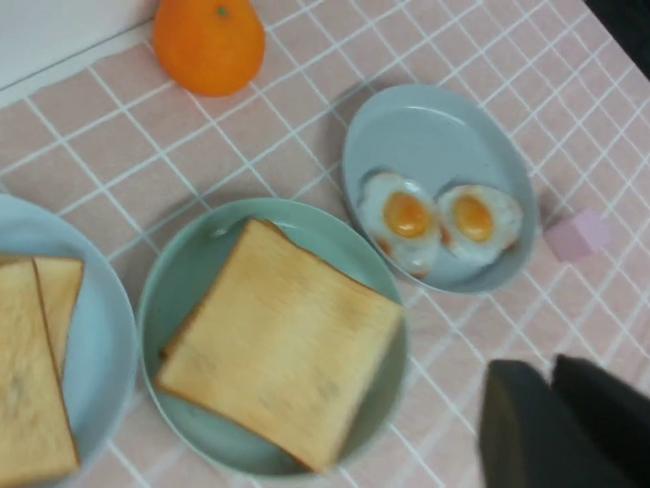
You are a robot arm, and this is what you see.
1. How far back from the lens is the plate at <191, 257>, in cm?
I'd estimate 40 cm.
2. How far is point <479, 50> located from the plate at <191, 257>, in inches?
Estimated: 15 in.
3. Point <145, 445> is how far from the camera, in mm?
About 348 mm from the camera.
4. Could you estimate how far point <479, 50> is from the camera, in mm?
Estimated at 610 mm.
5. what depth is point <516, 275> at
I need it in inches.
Somewhere near 20 in.
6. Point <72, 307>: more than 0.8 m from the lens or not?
no
